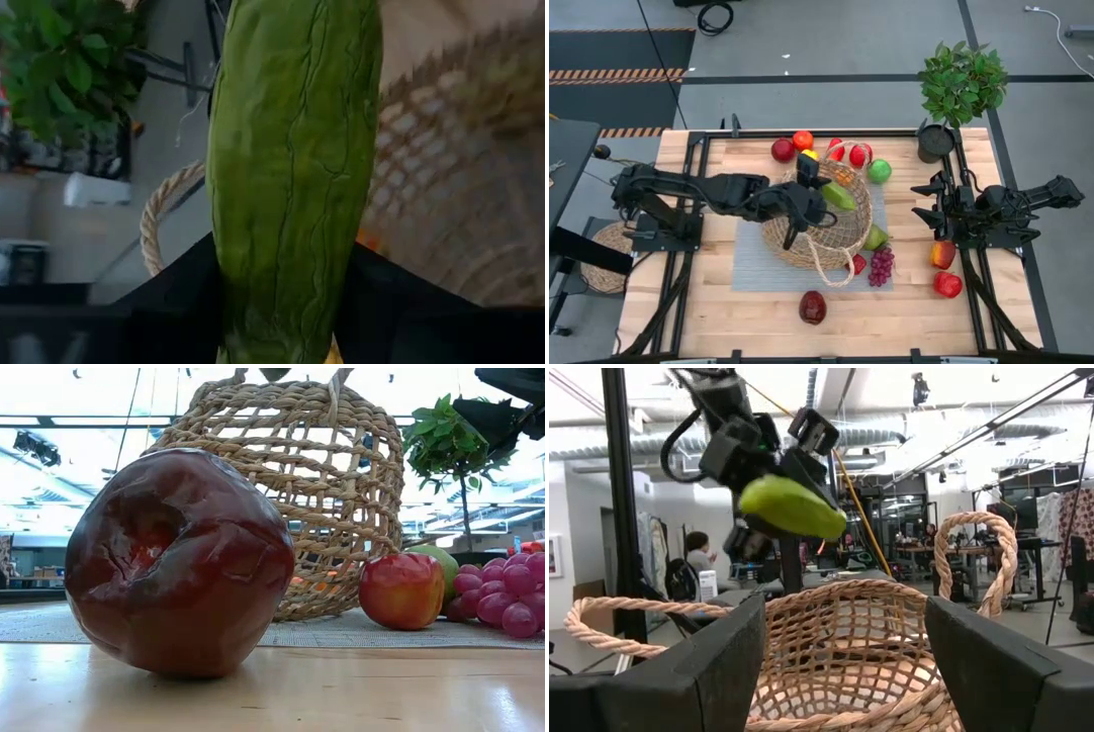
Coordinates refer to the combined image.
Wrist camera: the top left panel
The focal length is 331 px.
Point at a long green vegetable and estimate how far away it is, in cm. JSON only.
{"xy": [292, 174], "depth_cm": 7.0}
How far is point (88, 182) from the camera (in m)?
3.931
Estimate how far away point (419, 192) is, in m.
0.347
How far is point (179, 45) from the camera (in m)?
3.454
